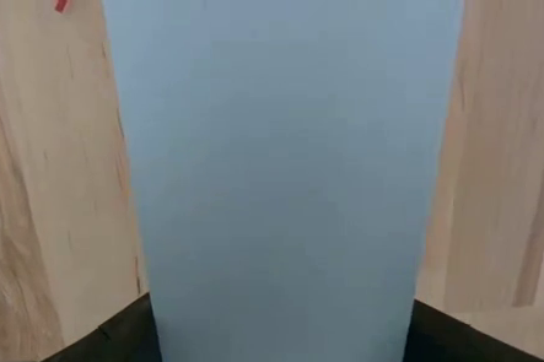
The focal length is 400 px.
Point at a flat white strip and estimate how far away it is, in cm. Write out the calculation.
Position in the image: (280, 210)
Edges: (139, 220), (426, 220)
Apparent span = 426 − 139 = 287 px
Physical span ≈ 4.5 cm
Distance from the camera = focal length × physical span / apparent span = 400 × 4.5 / 287 = 6.3 cm
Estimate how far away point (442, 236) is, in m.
0.168
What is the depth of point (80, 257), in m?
0.164
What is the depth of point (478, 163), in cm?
15.9
